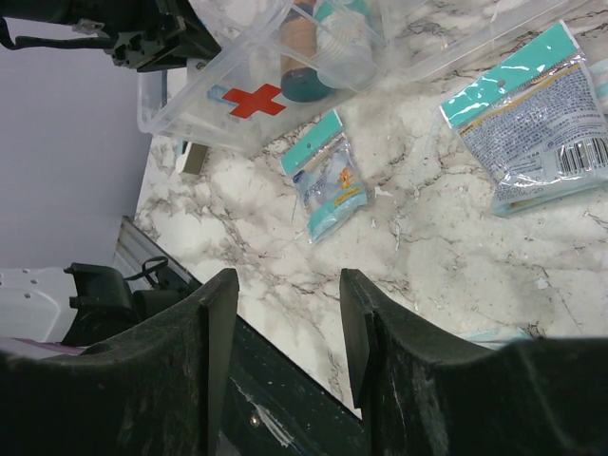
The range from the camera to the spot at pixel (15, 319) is 34 centimetres.
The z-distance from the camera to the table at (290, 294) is 36 centimetres.
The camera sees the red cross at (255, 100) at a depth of 32 centimetres.
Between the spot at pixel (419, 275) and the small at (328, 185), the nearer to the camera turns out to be the spot at pixel (419, 275).
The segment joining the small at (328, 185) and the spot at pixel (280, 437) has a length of 24 centimetres.
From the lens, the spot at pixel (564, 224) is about 21 centimetres away.
